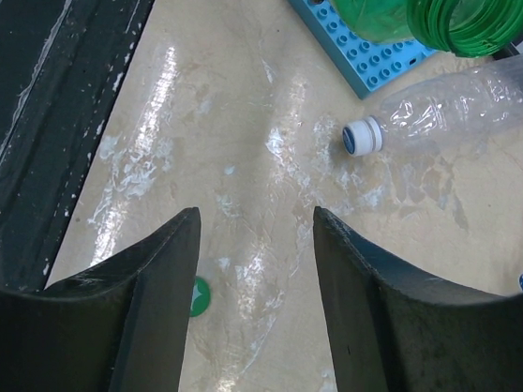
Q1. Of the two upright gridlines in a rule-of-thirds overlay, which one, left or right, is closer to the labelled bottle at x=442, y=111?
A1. Right.

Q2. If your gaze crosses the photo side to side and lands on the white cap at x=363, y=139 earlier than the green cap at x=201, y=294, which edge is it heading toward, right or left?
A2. Left.

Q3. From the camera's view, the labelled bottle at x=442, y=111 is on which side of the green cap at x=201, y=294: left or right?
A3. Right.

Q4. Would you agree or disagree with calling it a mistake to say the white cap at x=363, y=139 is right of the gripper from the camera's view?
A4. Disagree.

